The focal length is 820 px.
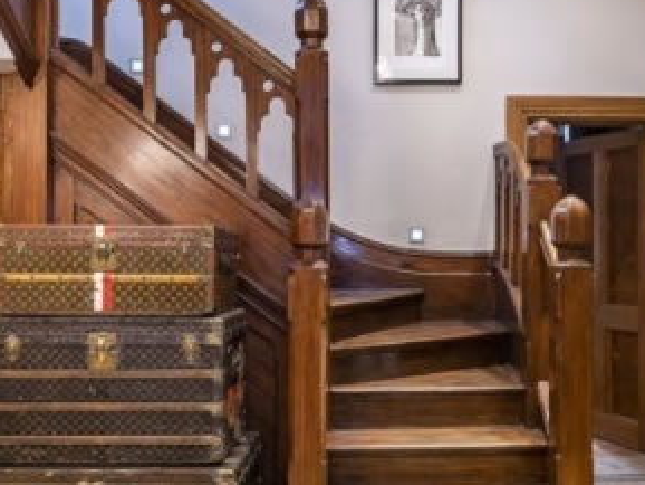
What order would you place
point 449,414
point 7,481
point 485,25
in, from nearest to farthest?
point 7,481 < point 449,414 < point 485,25

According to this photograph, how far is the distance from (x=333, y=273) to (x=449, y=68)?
1291 mm

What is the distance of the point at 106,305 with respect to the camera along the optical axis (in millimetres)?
2946

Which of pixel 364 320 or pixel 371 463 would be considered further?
pixel 364 320

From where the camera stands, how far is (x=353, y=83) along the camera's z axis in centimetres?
451

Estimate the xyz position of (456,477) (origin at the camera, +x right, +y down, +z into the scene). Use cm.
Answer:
(52, 91, 314)

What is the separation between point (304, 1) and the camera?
124 inches

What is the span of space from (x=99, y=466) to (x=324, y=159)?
4.50ft

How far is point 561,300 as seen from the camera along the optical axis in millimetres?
2866

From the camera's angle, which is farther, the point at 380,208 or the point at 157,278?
the point at 380,208

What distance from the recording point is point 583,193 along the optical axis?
539 centimetres

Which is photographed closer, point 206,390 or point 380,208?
point 206,390

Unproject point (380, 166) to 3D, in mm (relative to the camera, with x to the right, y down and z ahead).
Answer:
(329, -418, 4509)

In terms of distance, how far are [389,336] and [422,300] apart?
609 millimetres

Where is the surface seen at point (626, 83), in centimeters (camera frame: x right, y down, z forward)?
(171, -89, 445)

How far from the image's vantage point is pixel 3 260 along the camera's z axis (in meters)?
2.97

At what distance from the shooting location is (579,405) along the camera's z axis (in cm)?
287

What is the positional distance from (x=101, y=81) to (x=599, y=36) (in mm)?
2655

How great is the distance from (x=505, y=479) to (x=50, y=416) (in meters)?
1.68

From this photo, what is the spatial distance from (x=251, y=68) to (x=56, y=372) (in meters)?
1.44

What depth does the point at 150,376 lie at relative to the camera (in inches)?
114

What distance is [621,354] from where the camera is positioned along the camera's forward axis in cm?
501

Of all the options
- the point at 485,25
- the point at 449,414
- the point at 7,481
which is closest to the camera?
the point at 7,481
